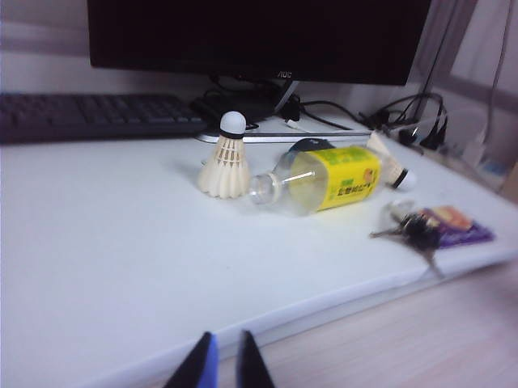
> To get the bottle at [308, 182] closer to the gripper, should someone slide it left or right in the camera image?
left
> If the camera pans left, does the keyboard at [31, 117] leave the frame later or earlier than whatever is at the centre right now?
later
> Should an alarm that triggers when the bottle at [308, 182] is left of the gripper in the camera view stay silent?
yes
